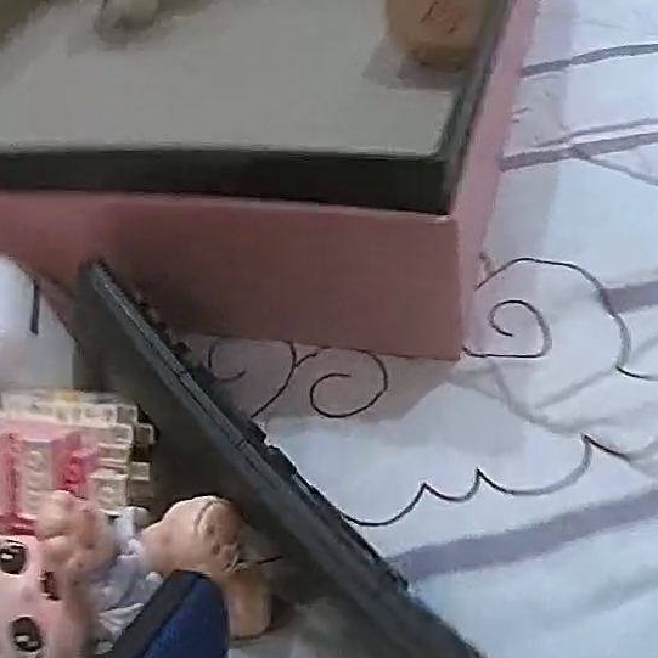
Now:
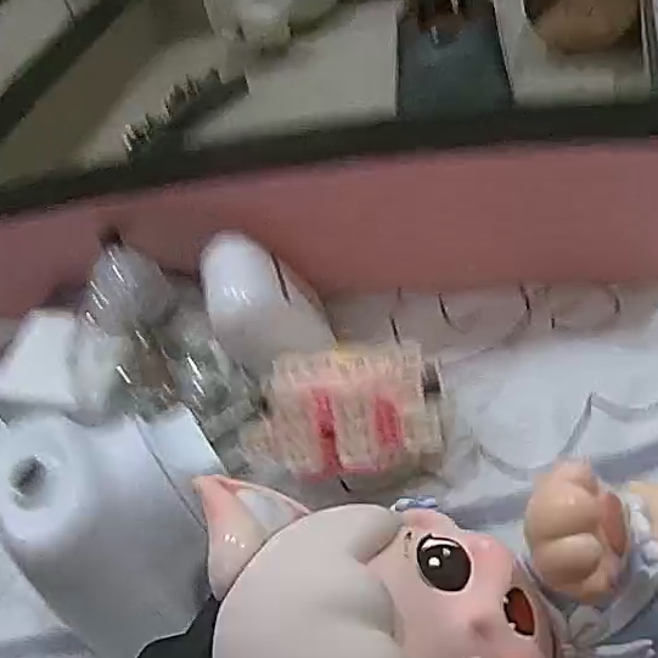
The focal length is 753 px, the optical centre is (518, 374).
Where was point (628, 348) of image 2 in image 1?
[382, 440]
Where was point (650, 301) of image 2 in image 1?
[421, 383]
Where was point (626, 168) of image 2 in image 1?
[397, 238]
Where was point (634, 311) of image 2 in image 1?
[400, 395]
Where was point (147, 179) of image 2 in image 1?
out of view
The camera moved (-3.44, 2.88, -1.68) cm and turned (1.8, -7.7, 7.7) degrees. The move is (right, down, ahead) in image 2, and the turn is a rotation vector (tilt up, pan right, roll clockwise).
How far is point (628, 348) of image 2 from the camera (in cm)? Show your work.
In image 1: (382, 440)
Lens distortion: small
Without the rotation = (382, 440) rotated by (-1.8, 7.7, -7.7) degrees = (496, 473)
Parallax in x = 496 − 628 = -132 px
Pixels from centre = 496 − 518 = -22 px
Depth = (focal length × move right − pixels from centre × move ahead) ÷ parallax = (753 × (-3.44) − (-22) × (-1.68)) ÷ (-132) = (-2590.32 − 36.96) ÷ (-132) = -2627.28 ÷ (-132) = 19.9 cm
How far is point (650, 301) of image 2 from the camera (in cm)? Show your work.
In image 1: (421, 383)
Lens distortion: small
Without the rotation = (421, 383) rotated by (-1.8, 7.7, -7.7) degrees = (526, 413)
Parallax in x = 526 − 650 = -124 px
Pixels from centre = 526 − 518 = 8 px
Depth = (focal length × move right − pixels from centre × move ahead) ÷ parallax = (753 × (-3.44) − 8 × (-1.68)) ÷ (-124) = (-2590.32 − (-13.44)) ÷ (-124) = -2576.88 ÷ (-124) = 20.8 cm
